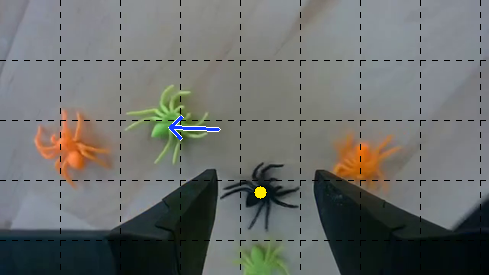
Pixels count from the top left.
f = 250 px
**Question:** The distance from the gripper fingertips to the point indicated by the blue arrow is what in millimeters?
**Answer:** 50 mm.

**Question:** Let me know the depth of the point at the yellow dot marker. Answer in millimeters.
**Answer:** 117 mm.

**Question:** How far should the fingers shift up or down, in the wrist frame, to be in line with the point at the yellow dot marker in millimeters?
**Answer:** Down by 8 mm.

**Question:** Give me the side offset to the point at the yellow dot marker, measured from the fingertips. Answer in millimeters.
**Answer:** Left by 4 mm.

